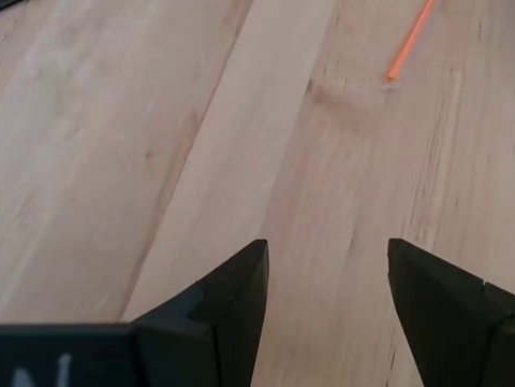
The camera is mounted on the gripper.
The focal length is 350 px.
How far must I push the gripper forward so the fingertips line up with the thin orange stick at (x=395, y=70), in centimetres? 13.1
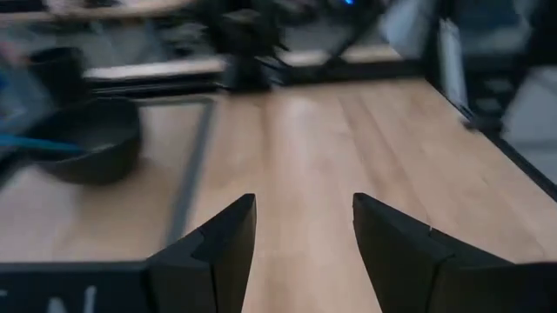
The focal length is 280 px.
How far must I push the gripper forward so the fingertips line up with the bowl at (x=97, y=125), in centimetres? 32.4
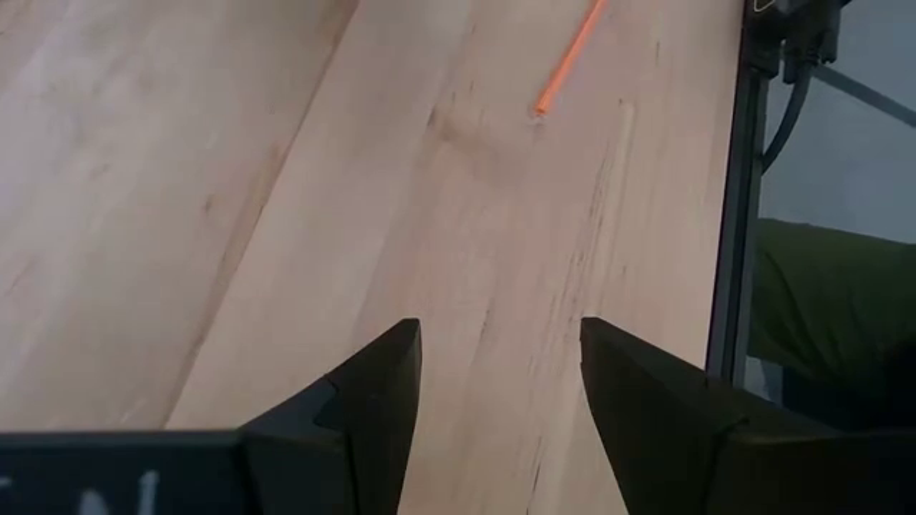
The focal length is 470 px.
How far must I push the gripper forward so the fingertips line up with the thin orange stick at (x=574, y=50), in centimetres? 15.6
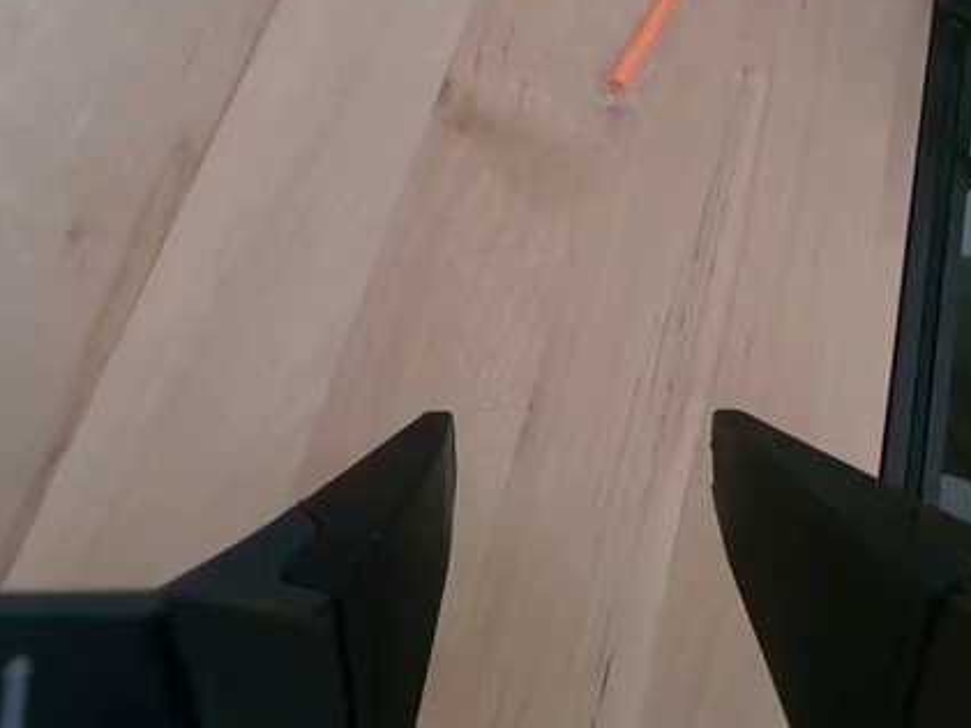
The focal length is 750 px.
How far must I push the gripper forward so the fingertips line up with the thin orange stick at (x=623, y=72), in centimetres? 13.2
